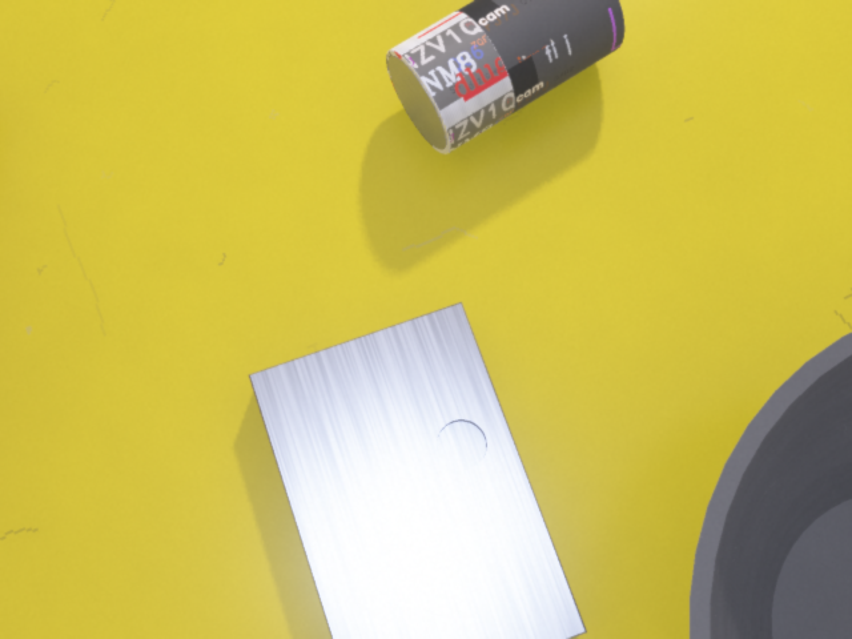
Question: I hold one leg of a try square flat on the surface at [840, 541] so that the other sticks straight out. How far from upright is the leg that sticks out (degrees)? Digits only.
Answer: 0

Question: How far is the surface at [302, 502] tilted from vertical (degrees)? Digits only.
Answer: 90

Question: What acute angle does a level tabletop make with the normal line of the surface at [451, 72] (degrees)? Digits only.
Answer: 75

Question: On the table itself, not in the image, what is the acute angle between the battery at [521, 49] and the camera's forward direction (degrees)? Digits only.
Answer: 54

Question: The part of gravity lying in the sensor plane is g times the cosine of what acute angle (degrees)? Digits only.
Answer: 75

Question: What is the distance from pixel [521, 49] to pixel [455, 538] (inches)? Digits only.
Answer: 5

